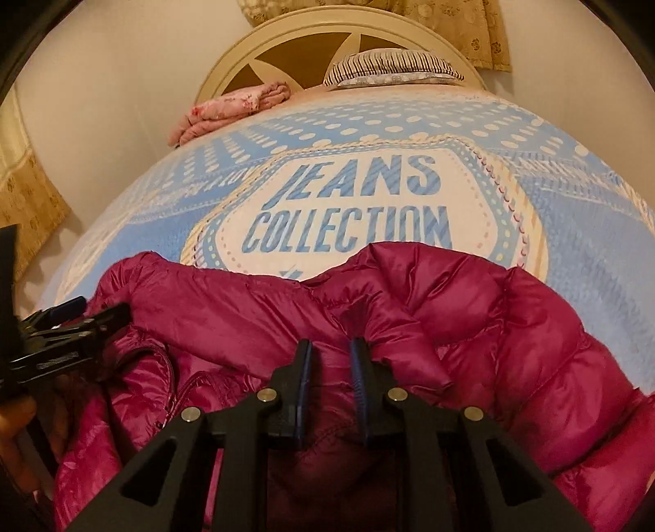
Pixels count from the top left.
Query: Give the pixel coordinates of the jacket.
Result: <409, 319>
Query: What's the range from the camera to the folded pink floral cloth? Use meters.
Result: 0.816 m
